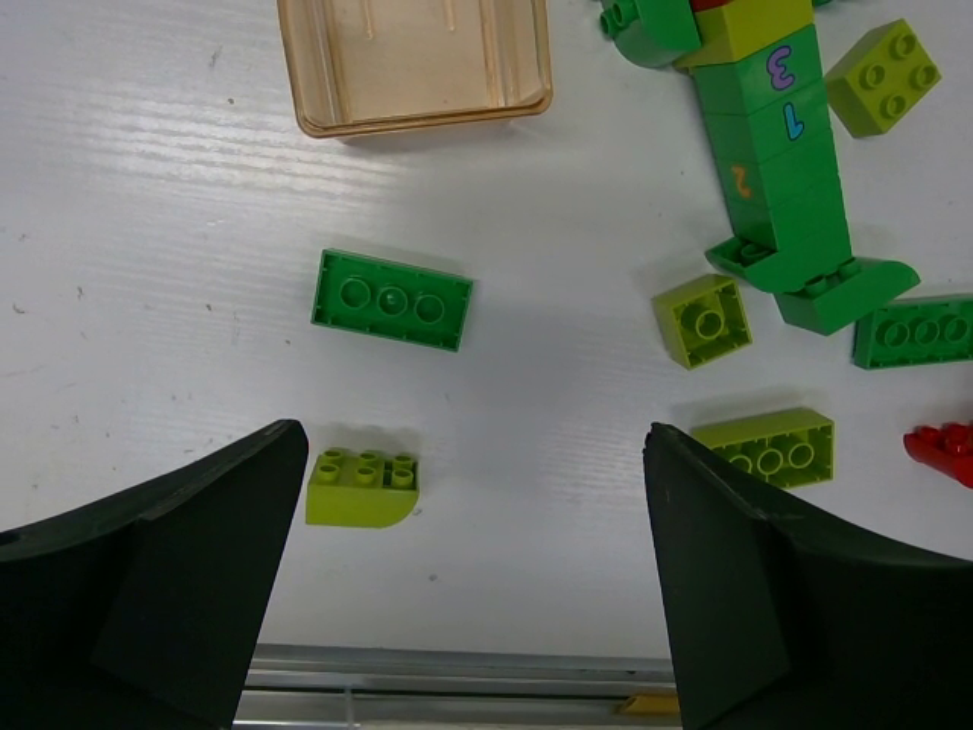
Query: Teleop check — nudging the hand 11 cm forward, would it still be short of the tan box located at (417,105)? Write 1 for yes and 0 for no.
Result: 1
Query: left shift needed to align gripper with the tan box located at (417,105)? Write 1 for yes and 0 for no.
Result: 1
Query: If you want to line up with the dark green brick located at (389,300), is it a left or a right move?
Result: Confirmed: left.
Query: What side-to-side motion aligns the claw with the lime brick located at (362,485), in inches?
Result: That's 1.9 in left.
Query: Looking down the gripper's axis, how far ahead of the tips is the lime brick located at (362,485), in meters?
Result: I'd say 0.042 m.
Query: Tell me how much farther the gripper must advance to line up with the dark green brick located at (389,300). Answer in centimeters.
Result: 10.3 cm more.
